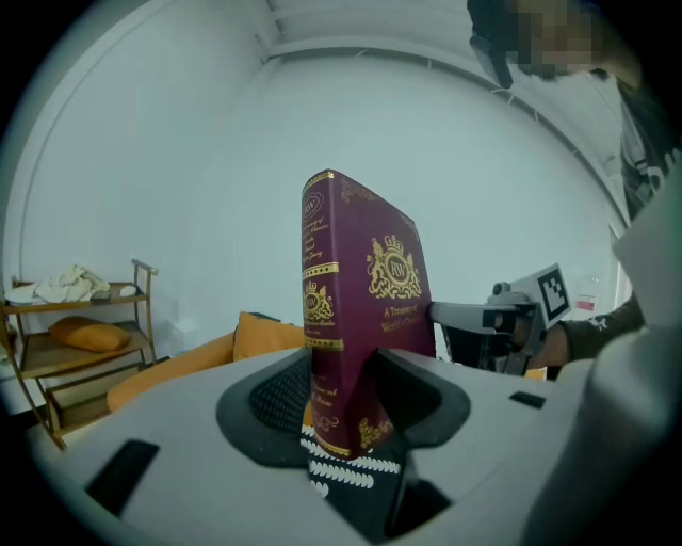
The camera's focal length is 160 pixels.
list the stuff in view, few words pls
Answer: Book, gripper, cart, orange cushion, sofa, person
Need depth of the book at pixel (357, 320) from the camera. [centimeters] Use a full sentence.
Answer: From the lens, the book at pixel (357, 320) is about 9.5 cm away.
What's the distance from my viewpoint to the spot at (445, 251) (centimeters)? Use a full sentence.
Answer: Measured from the camera, the spot at (445, 251) is 67.6 cm away.
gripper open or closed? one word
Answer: Closed
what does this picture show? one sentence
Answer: A gripper holds a maroon book with gold lettering in a white-walled room, with a wooden cart and orange furniture behind it and a person at the right.
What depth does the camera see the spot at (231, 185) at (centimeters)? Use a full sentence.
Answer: The picture puts the spot at (231, 185) at a depth of 76.6 cm.
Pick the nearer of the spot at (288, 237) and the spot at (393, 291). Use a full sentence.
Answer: For the spot at (288, 237) versus the spot at (393, 291), closer to the camera is the spot at (393, 291).
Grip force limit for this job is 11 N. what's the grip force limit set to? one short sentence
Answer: The grip force limit is 11 N.
